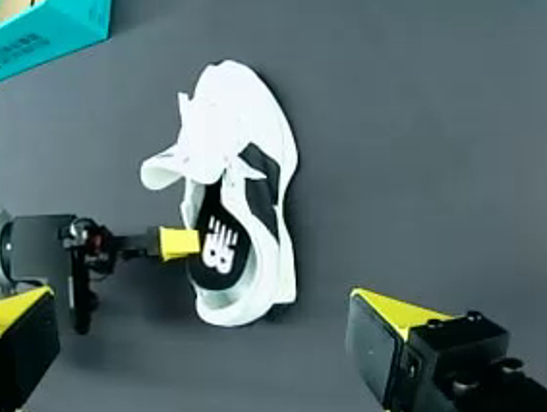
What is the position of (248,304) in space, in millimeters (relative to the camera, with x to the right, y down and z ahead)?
(-22, 96, 389)

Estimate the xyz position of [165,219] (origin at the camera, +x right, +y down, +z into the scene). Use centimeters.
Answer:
(-13.7, 1.9, 50.8)

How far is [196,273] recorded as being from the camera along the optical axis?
409 mm

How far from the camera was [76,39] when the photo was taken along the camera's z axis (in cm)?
54.0

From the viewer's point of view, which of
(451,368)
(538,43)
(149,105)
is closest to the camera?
(451,368)

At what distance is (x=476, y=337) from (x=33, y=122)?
0.71 metres

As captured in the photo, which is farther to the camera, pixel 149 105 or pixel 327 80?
pixel 149 105

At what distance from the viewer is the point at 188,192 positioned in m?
0.40

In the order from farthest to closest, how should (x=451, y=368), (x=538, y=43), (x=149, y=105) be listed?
(x=149, y=105) > (x=538, y=43) > (x=451, y=368)

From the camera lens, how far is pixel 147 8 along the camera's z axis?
53.5 cm

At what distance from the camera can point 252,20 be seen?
1.581 feet

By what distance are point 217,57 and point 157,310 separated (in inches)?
13.44

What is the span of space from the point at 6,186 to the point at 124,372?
1.298 ft

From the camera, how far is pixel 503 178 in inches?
15.32

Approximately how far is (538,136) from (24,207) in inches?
29.74

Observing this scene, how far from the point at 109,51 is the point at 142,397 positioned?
52.2cm

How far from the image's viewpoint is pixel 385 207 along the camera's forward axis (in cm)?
42.8

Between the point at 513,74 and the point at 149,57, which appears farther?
the point at 149,57

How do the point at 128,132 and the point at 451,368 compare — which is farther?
the point at 128,132

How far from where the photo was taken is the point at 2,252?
0.32 m

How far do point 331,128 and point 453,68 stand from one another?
0.16 metres

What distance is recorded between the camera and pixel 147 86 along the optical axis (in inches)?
20.79

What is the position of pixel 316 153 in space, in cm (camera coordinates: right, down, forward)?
(4.8, -5.8, 45.3)
